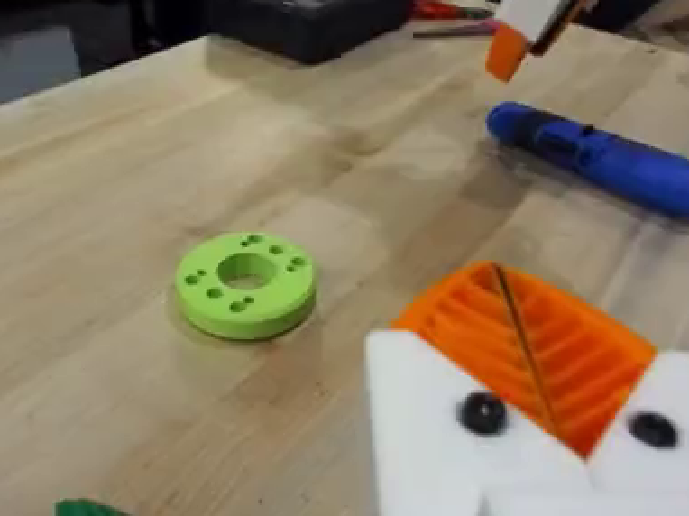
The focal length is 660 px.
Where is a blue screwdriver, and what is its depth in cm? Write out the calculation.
Pixel: (648, 174)
Edges: (610, 190), (627, 140)
Apparent size = √((627 - 610)² + (190 - 140)²) = 53 px
Physical size ≈ 4.3 cm
Distance from the camera = focal length · physical size / apparent size = 660 · 4.3 / 53 = 53.5 cm
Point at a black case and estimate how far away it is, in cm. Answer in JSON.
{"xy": [307, 9], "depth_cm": 71.4}
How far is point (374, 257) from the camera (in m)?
0.473
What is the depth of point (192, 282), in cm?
41.2
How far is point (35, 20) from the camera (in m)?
1.514
